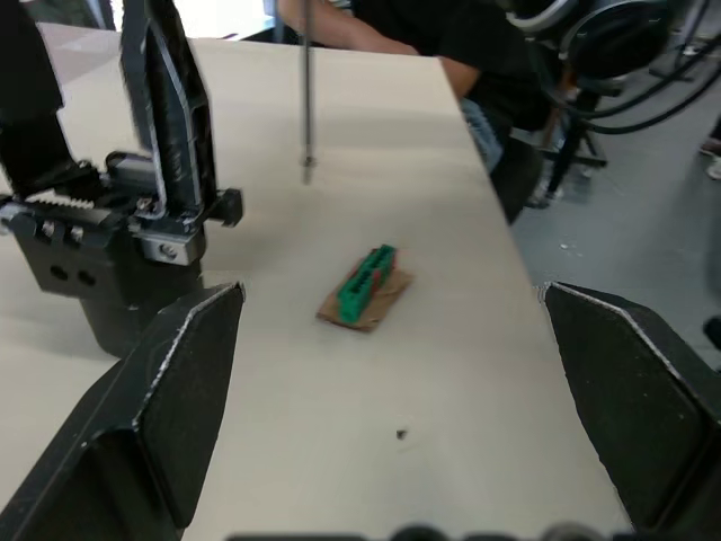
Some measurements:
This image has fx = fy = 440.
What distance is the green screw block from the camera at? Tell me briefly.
About 209 mm from the camera.
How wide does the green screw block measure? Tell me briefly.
13 mm wide.
